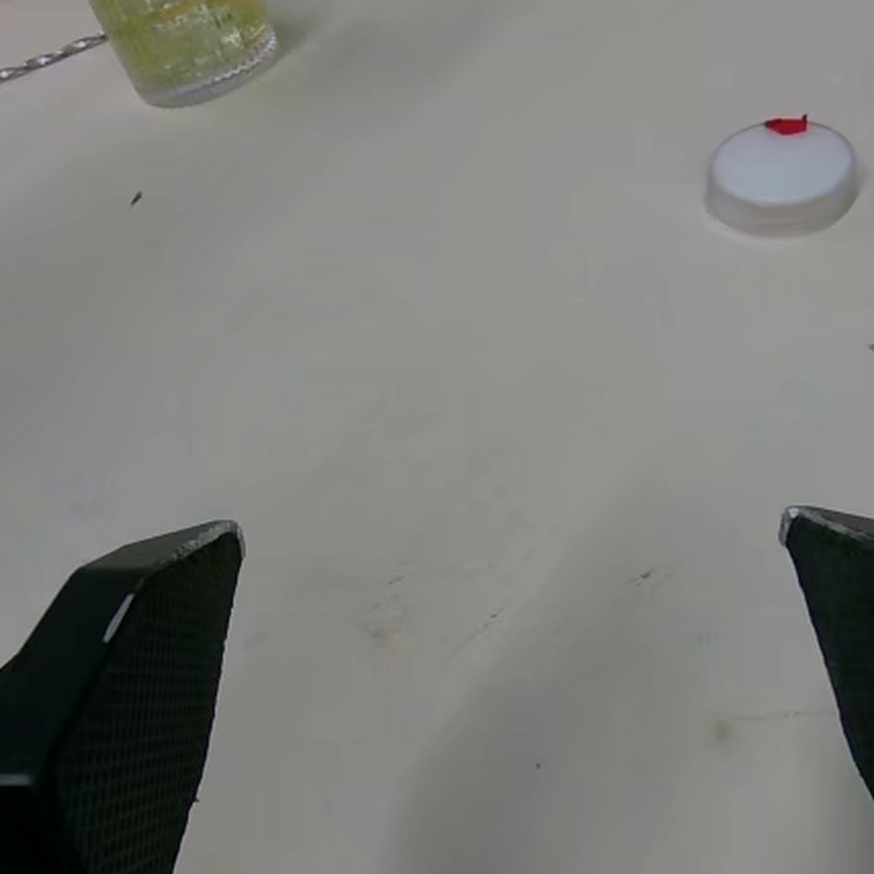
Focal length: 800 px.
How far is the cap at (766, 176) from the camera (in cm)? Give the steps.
Real span ≈ 4.1 cm
Edges: (707, 176), (858, 176)
Span in pixels = 858 − 707 = 151 px
Distance = focal length × real span ÷ span in pixels = 800 × 4.1 ÷ 151 = 21.7 cm
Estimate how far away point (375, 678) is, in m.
0.17
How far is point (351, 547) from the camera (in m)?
0.20
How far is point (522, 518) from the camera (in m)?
0.19
